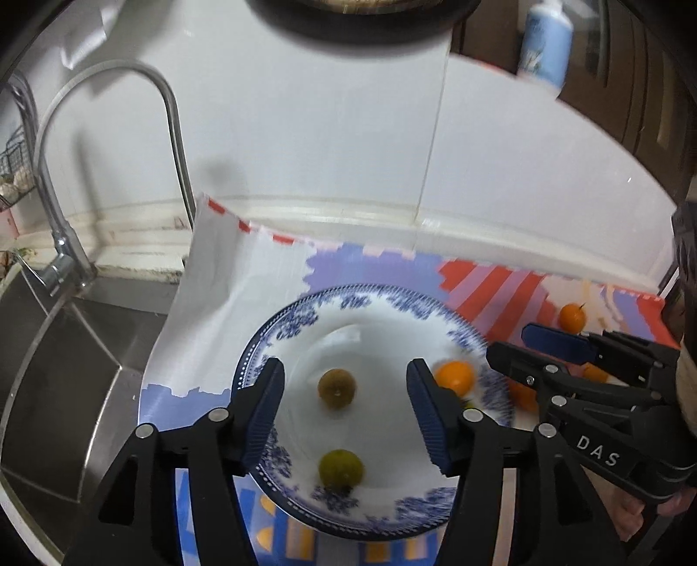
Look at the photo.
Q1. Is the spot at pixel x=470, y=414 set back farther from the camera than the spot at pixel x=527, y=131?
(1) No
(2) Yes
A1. (1) No

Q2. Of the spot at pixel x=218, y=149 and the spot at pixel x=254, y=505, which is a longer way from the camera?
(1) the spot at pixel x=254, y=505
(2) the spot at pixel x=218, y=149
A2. (2) the spot at pixel x=218, y=149

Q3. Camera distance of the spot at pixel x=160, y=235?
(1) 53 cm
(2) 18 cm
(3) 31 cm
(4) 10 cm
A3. (3) 31 cm

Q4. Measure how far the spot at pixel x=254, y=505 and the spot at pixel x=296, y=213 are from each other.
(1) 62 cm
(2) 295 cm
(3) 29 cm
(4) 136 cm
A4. (3) 29 cm

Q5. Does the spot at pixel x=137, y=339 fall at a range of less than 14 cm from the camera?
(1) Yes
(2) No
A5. (2) No

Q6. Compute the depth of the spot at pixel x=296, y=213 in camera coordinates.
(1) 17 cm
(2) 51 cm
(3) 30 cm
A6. (3) 30 cm

